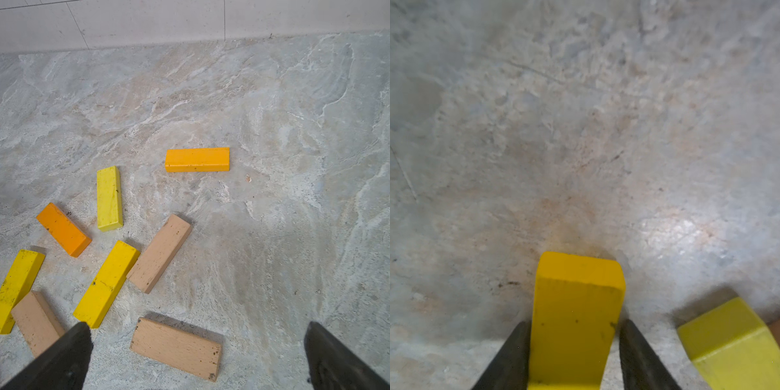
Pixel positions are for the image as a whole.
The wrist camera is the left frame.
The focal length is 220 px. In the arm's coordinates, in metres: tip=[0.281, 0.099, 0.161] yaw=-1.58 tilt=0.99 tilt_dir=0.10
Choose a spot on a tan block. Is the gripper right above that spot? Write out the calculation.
Tan block: pixel (175, 348)
Going straight down, the gripper lands at: (218, 336)
Error right in the picture: about -0.041 m
Error up in the picture: about -0.010 m
Picture right, in the arm's axes = (cos(yaw), sin(yaw)) = (cos(-1.58), sin(-1.58)) = (-0.009, -1.000)
Picture up, in the arm's axes = (-sin(yaw), cos(yaw)) = (1.000, -0.009)
Move = error right * picture right + error up * picture up = -0.041 * (-0.009, -1.000) + (-0.010) * (1.000, -0.009) = (-0.010, 0.041) m
Goal = tip + move = (0.281, 0.099) + (-0.010, 0.041) = (0.271, 0.140) m
Length of the move = sqrt((-0.010)^2 + 0.041^2) = 0.042 m
Lined up (within 0.02 m)? 0.042 >= 0.02, so no
